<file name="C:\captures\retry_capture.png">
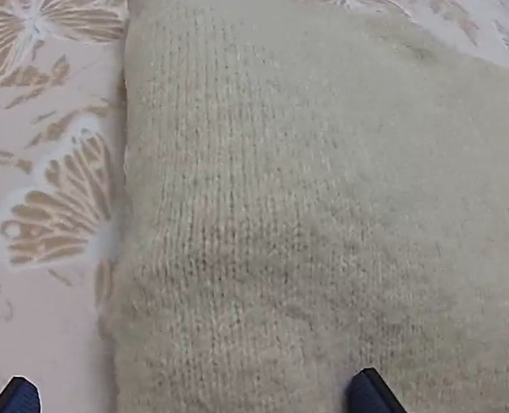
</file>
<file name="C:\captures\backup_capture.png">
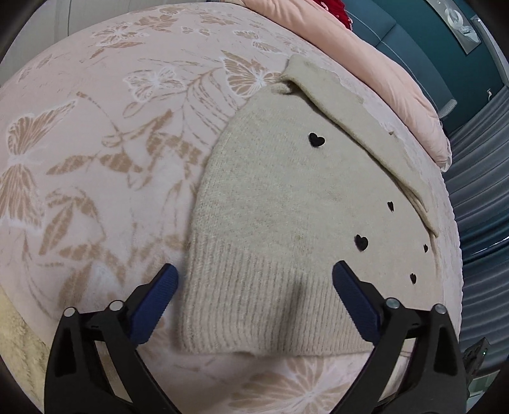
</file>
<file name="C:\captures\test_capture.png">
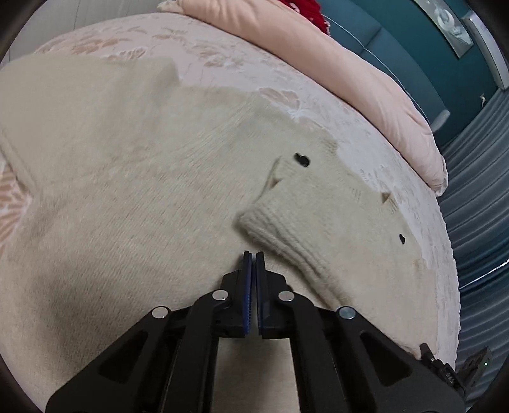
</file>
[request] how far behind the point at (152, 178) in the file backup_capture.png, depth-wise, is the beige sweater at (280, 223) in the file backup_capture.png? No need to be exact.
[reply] approximately 0.02 meters
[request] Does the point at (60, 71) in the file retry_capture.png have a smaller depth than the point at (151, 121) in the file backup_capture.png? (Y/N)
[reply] N
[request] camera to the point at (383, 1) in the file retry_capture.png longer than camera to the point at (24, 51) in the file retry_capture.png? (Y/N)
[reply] Y
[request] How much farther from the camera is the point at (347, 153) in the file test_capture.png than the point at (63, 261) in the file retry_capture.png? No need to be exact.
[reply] 0.15 meters
